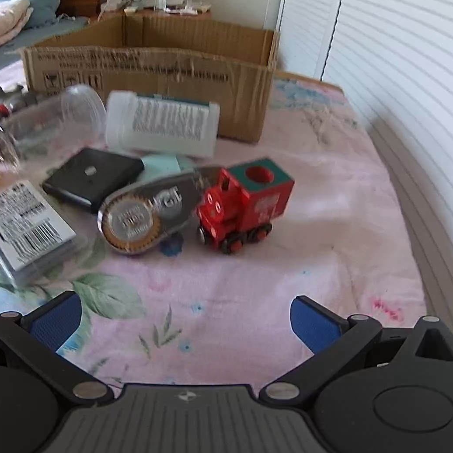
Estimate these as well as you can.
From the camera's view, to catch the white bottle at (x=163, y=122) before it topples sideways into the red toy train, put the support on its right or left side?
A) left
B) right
B
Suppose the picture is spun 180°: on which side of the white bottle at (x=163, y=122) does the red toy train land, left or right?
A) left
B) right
A
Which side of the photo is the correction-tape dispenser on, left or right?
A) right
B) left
B
